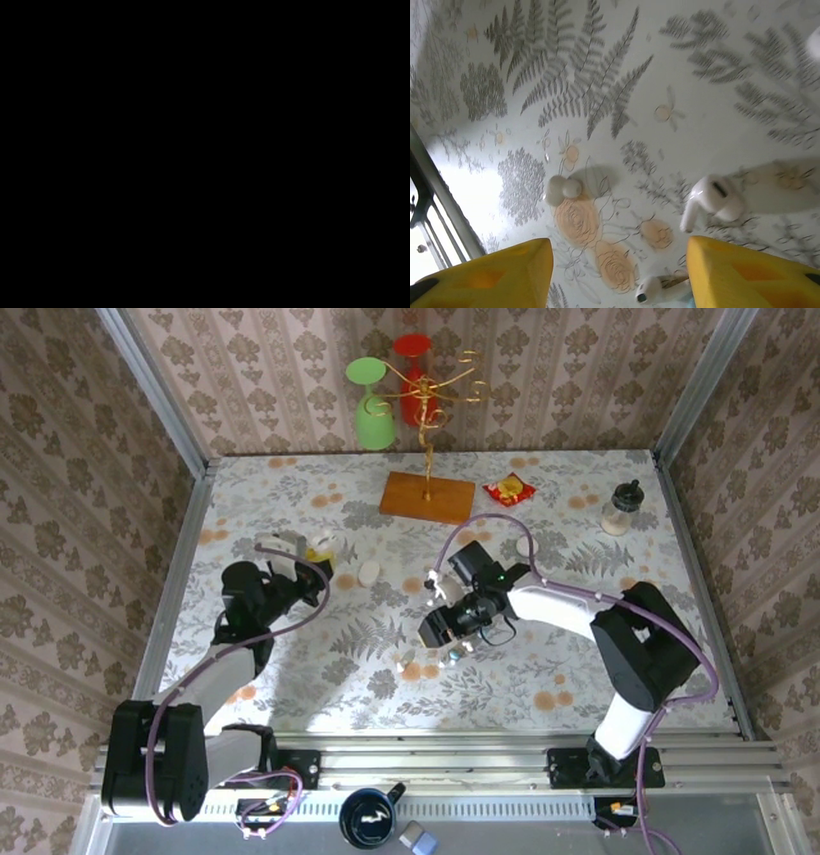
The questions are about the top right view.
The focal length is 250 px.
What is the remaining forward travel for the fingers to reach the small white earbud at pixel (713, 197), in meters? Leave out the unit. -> 0.024
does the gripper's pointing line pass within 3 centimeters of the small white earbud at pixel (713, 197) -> No
